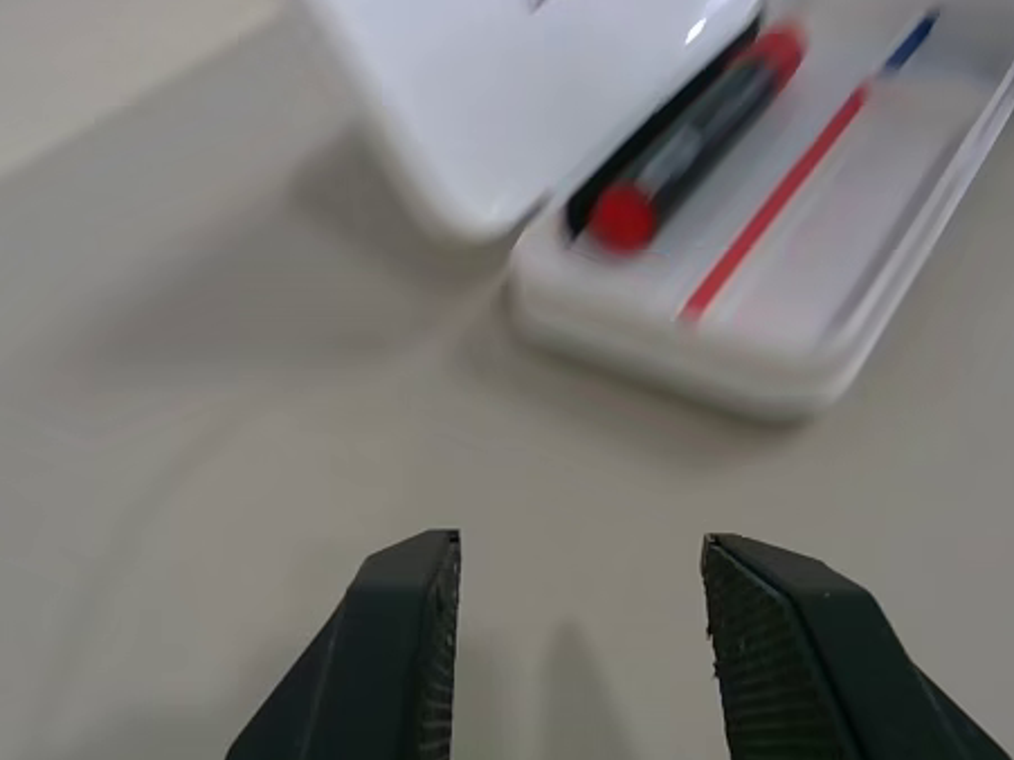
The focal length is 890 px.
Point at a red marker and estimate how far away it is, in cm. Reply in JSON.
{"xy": [657, 181], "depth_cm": 21.9}
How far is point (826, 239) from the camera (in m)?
0.23
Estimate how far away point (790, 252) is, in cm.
22.4
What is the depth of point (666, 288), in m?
0.22
